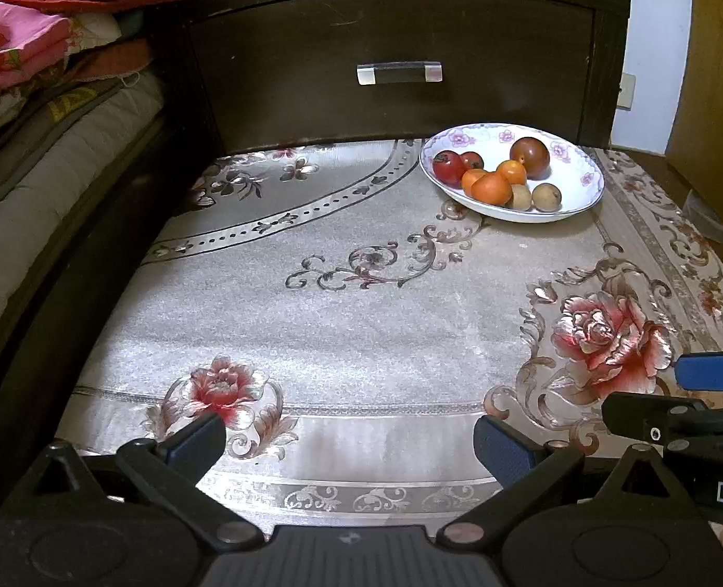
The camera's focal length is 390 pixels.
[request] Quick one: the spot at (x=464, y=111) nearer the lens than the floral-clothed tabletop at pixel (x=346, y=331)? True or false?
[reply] false
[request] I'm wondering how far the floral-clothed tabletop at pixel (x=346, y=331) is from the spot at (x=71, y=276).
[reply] 23.3 centimetres
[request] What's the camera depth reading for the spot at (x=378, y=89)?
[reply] 39.0 centimetres
